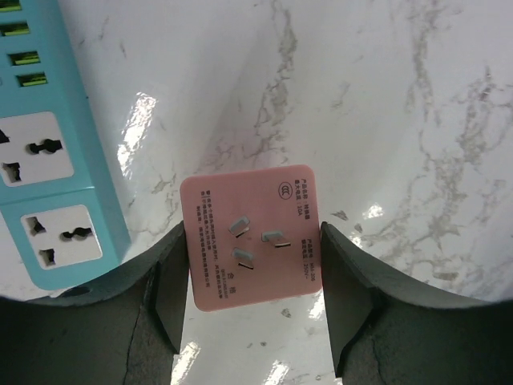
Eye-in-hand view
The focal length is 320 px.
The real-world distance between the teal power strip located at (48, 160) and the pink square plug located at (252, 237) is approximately 0.114 metres.
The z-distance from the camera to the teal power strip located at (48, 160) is 0.159 metres.
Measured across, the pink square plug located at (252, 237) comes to 0.058 metres.
